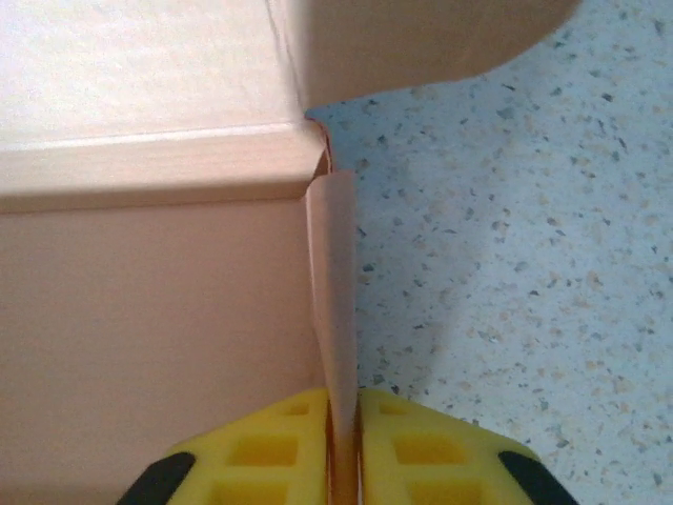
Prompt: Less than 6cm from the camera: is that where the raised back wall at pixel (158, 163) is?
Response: no

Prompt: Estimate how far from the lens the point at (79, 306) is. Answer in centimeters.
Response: About 11.7cm from the camera.

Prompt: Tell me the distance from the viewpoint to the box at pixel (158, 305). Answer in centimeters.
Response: Roughly 11.5cm.

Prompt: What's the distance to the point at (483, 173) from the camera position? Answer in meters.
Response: Its depth is about 0.116m.

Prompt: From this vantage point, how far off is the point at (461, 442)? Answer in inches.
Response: Depth: 2.7in.

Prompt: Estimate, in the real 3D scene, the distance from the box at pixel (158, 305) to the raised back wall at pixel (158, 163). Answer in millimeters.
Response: approx 39mm

